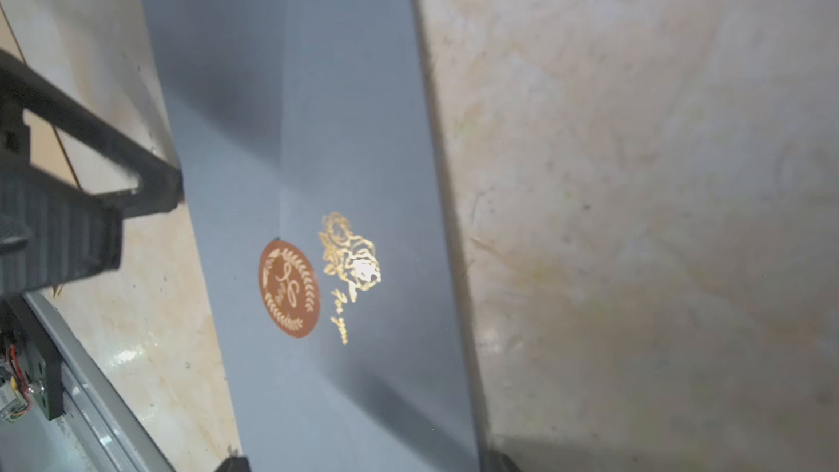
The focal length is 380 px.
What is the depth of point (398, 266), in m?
0.098
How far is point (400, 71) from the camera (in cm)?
8.7
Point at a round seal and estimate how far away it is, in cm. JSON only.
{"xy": [286, 276], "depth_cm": 12.3}
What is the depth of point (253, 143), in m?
0.120
